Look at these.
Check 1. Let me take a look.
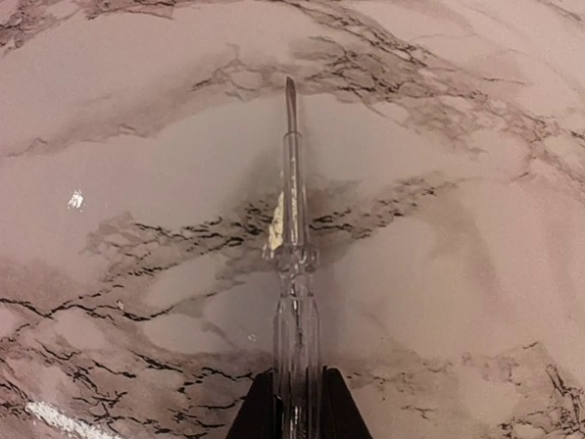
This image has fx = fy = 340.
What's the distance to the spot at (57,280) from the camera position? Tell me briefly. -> The spot at (57,280) sits about 10 cm away.
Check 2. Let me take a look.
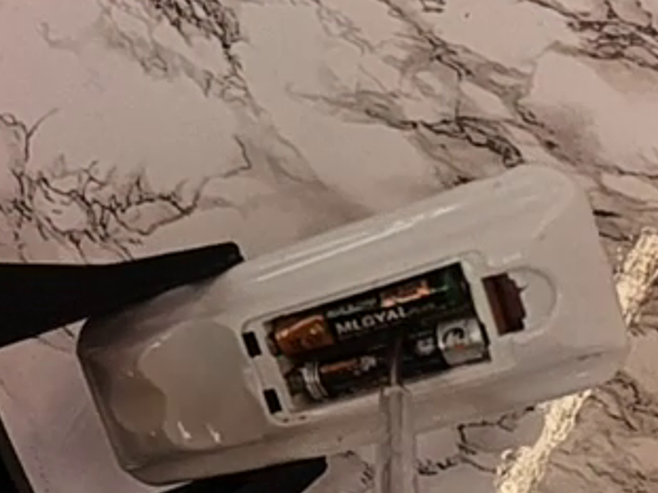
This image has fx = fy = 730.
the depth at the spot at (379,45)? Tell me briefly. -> About 29 cm from the camera.
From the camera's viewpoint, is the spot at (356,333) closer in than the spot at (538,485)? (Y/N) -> Y.
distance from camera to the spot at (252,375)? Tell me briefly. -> 16 cm, roughly.
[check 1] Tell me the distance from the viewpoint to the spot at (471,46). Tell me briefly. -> 13 cm from the camera.
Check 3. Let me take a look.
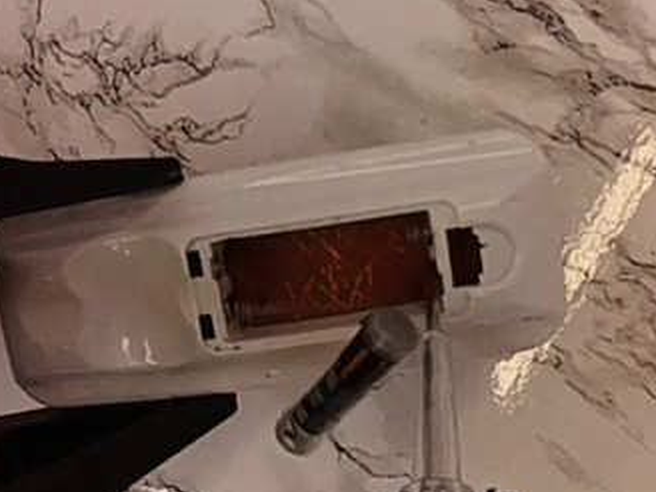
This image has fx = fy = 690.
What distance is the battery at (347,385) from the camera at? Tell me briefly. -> The camera is 13 cm from the battery at (347,385).
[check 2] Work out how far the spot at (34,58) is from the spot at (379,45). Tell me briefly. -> ~17 cm
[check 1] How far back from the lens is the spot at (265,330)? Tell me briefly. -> Somewhere near 10 cm.
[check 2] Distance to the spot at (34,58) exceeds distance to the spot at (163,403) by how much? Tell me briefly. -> That's about 16 cm.
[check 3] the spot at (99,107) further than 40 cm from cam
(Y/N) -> N.
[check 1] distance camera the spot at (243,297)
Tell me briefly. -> Estimated at 10 cm.
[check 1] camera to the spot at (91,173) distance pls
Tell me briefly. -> 11 cm or so.
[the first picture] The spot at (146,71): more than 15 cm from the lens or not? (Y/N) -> N.
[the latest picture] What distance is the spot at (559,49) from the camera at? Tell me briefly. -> The spot at (559,49) sits about 22 cm away.
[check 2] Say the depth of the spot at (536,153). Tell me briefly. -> I'd estimate 26 cm.
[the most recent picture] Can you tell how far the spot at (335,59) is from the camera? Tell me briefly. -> Close to 23 cm.
